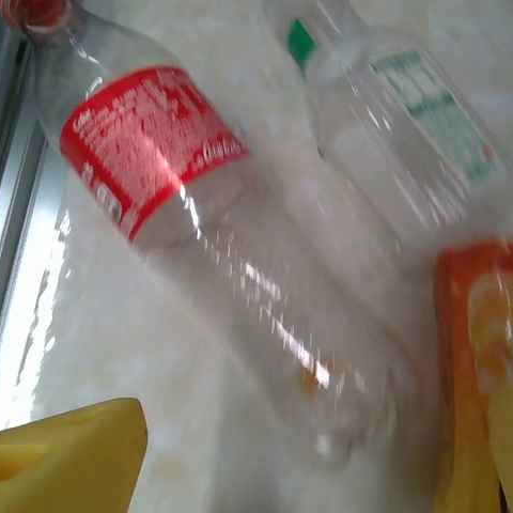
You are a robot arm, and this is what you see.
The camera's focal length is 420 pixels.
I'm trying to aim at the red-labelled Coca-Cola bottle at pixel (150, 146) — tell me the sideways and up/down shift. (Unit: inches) 2 to the left and 2 up
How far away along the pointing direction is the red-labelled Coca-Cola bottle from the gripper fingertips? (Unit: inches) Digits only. 3
